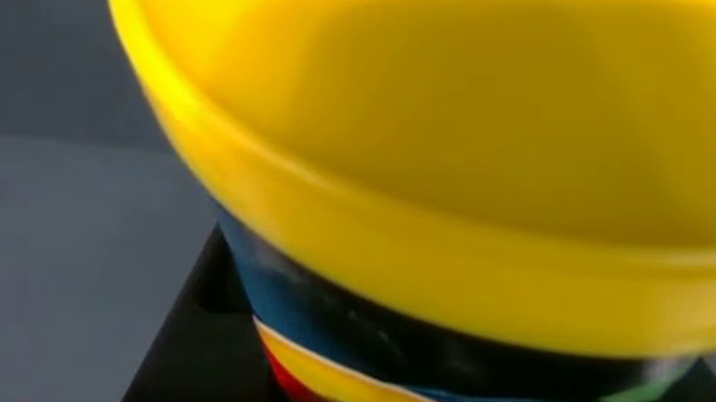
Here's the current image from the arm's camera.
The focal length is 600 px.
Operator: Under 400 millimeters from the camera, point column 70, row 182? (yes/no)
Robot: yes
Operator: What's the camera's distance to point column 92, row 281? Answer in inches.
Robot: ~9.4 inches
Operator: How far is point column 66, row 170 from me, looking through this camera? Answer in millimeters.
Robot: ~264 millimeters
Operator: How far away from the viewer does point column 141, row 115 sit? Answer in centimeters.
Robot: ~28.3 centimeters
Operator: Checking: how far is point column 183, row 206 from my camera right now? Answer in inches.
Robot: ~10.3 inches
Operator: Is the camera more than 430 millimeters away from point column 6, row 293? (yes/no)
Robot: no
